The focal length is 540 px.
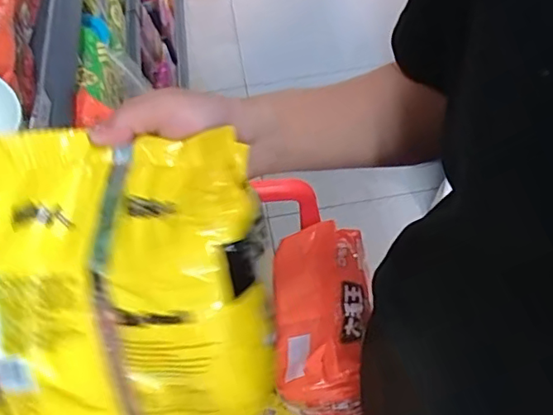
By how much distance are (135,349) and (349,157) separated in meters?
0.212

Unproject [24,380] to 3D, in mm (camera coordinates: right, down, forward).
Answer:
(-163, 113, 364)

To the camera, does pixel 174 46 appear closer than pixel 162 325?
No

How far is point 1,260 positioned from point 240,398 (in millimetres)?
178

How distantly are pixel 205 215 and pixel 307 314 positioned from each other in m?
0.376

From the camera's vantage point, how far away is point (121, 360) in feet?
1.177

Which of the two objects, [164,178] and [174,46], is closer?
[164,178]

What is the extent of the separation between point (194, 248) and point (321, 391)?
14.65 inches

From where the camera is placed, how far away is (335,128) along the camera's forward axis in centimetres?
41.6

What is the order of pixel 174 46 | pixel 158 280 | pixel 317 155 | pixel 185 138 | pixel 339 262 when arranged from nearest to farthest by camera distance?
pixel 158 280 → pixel 185 138 → pixel 317 155 → pixel 339 262 → pixel 174 46

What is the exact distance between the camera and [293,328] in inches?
26.37

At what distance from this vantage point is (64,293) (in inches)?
13.76

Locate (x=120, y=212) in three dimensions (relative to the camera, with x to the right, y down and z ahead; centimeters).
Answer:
(-9.9, 0.3, 35.2)

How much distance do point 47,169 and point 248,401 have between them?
211 mm

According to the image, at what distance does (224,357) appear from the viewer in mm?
356

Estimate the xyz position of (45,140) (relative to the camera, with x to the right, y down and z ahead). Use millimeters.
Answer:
(-157, -46, 384)

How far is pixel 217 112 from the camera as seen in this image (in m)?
0.379

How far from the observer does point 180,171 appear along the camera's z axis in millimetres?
366

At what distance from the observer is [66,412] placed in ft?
1.234

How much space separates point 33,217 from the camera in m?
0.368

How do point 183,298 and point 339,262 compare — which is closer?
point 183,298

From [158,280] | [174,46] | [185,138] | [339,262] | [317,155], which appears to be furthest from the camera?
[174,46]
